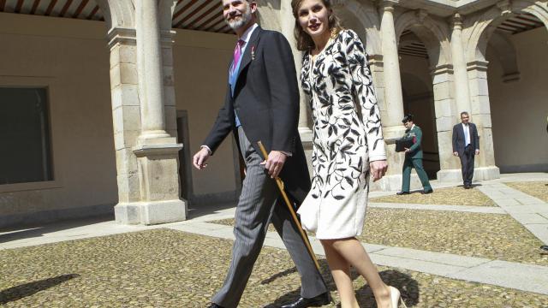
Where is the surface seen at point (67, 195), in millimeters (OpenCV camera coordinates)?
(-4671, 938, 10625)

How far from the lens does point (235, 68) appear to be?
2586 mm

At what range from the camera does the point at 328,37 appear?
7.35 ft

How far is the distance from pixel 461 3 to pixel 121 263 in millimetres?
12164

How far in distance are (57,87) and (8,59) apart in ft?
3.71

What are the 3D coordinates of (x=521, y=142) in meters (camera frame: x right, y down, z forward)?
(8.70, -0.41, 16.52)

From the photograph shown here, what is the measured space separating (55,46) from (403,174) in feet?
27.3

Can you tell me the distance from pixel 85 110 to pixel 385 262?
9276 mm

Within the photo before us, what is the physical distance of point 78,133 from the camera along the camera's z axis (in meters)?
10.9

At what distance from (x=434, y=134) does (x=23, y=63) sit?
15.5 metres

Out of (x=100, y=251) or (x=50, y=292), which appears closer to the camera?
(x=50, y=292)

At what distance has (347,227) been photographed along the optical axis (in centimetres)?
204

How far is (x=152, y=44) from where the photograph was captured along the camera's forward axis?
764 cm

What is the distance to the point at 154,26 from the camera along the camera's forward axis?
7676 millimetres

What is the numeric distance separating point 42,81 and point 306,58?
9.92 m

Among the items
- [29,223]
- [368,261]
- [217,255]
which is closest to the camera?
[368,261]

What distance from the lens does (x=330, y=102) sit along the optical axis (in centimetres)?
220

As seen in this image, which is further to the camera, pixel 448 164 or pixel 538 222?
pixel 448 164

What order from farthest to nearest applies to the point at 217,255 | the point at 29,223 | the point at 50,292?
1. the point at 29,223
2. the point at 217,255
3. the point at 50,292

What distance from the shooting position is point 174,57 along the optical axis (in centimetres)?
1225

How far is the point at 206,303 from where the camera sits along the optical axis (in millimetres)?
2928

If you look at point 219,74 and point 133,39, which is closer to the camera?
point 133,39

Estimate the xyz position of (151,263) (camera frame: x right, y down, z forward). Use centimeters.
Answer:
(-112, 101, 433)
